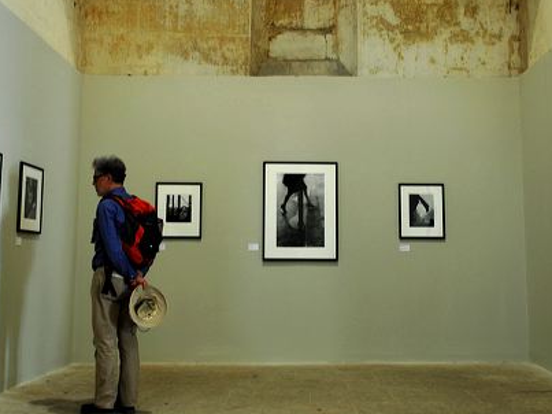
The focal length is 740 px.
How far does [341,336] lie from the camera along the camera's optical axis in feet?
26.6

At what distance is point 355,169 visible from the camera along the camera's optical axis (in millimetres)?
8294

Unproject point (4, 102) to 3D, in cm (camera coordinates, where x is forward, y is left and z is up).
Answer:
(612, 227, 88)

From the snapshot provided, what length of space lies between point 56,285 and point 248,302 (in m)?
2.04

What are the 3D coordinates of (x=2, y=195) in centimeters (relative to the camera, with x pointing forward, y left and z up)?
(607, 226, 10)

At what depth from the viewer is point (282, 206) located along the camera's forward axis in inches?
322

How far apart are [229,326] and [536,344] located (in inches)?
129

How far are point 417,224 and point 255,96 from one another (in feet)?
7.60

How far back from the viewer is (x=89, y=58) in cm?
838

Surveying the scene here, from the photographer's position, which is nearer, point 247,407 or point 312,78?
point 247,407

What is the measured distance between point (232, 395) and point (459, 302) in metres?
3.23

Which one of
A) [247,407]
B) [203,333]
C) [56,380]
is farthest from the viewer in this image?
[203,333]

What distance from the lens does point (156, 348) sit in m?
8.04

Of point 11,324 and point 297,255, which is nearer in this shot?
point 11,324

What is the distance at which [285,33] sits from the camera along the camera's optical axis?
889cm

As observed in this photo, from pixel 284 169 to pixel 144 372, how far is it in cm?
264

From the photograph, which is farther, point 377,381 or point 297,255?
point 297,255

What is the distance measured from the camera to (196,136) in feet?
27.2

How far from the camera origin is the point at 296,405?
5.63 m

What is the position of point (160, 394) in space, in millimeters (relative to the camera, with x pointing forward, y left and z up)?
(6058, 937, -1519)

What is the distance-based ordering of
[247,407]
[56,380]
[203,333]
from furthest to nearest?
[203,333]
[56,380]
[247,407]

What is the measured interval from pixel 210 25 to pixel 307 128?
1663 millimetres

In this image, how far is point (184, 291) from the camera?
26.6 feet
